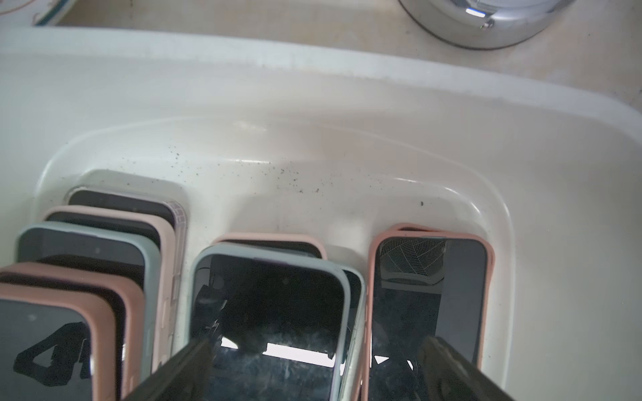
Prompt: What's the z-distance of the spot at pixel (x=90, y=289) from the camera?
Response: From where the picture was taken, the spot at pixel (x=90, y=289) is about 4 in away.

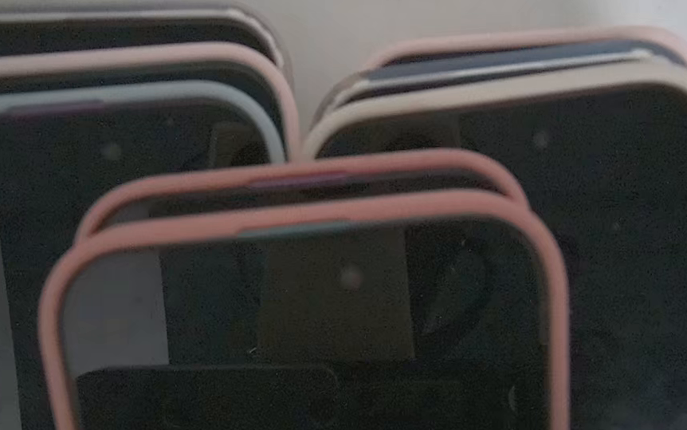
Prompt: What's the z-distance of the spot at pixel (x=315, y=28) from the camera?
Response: From where the picture was taken, the spot at pixel (x=315, y=28) is about 5 in away.

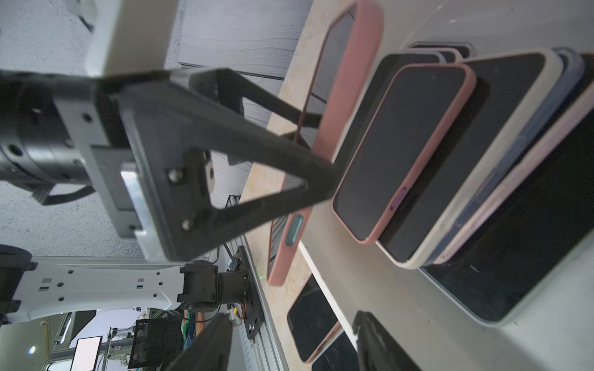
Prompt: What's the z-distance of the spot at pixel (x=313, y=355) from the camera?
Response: From where the picture was taken, the spot at pixel (x=313, y=355) is about 11 in away.

